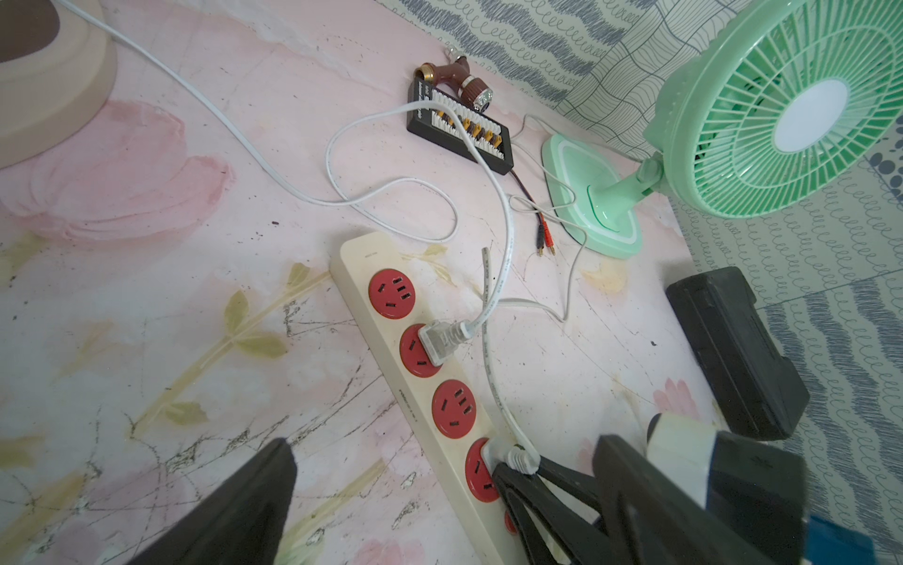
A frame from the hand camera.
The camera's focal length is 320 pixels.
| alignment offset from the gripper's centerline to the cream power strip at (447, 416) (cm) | right: 0.1, then down: 9.5 |
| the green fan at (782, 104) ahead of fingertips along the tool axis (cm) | 26.4 |
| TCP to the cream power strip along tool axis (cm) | 9.4 |
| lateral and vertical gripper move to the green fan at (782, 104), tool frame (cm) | right: 31.2, then up: 8.8 |
